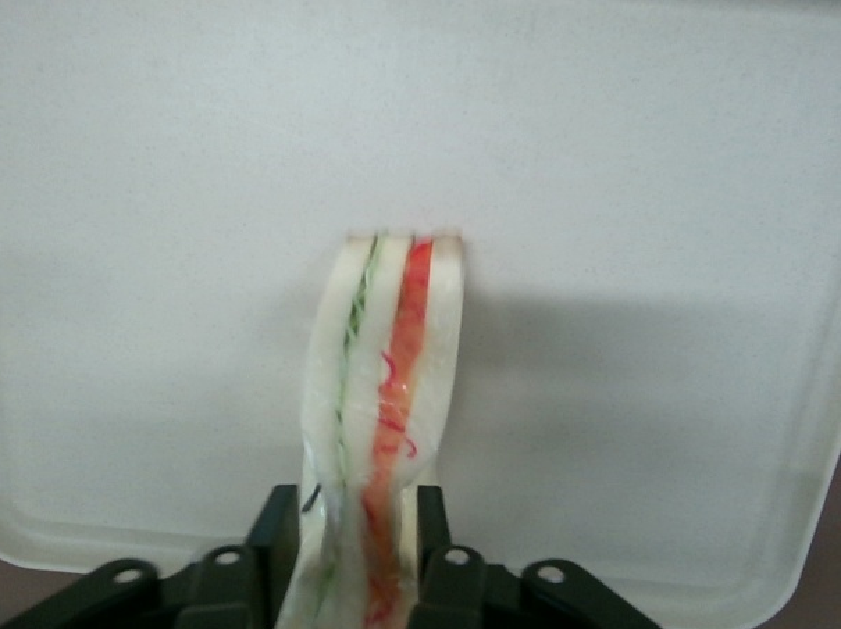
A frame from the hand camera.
Is the tray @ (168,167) further left than the gripper is? Reply YES or NO.
YES
What's the approach-axis offset to the tray from the fingertips? Reply in plain English.
About 67mm along the axis.
